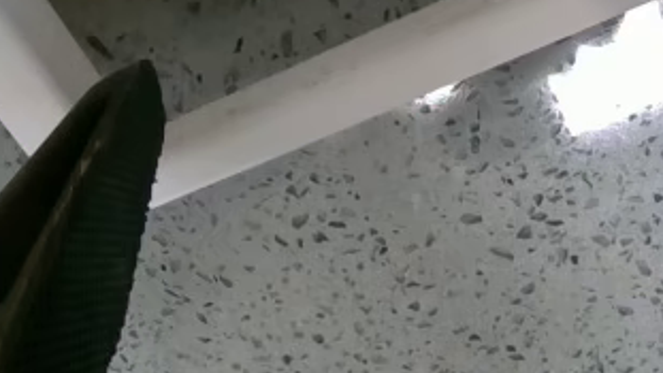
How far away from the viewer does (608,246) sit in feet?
0.572

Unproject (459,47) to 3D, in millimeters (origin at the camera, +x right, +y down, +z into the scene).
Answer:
(23, -25, 120)

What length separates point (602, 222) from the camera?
17.1cm

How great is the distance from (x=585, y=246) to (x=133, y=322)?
126mm

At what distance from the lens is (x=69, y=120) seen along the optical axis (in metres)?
0.099

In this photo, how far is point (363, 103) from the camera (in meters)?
0.127

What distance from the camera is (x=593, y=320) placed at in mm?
186

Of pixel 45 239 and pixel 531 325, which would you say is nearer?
pixel 45 239

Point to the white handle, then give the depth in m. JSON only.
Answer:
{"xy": [401, 50], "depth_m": 0.122}

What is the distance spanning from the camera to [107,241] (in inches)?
3.78

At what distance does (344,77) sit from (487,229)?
0.070 meters

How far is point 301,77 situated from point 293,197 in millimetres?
51

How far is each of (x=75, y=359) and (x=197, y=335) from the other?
12.0 cm

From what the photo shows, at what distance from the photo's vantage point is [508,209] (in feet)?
0.565

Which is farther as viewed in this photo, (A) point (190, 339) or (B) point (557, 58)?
(A) point (190, 339)

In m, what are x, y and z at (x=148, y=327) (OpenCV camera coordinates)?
(-0.052, 0.039, 0.204)

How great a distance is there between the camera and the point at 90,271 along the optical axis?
0.296 ft

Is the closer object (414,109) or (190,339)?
(414,109)
